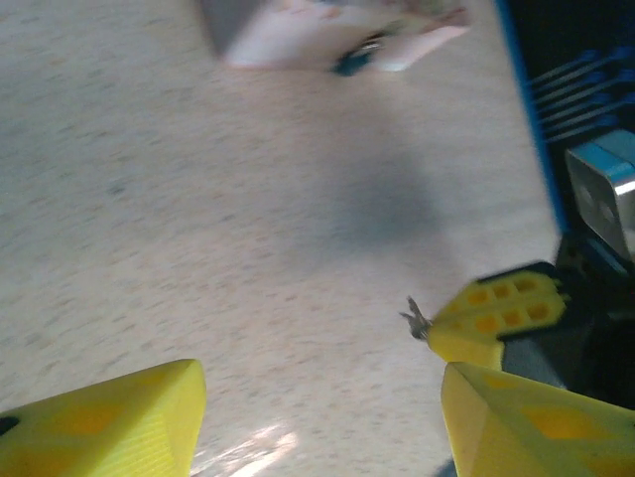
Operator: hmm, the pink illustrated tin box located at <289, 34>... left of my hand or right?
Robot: Left.
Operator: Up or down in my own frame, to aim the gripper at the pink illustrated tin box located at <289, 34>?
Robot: Up.
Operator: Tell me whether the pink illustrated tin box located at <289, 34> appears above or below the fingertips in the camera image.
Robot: Above.
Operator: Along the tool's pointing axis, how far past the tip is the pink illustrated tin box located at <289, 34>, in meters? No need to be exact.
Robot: About 0.24 m.
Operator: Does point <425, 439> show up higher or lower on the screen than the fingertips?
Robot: Lower.
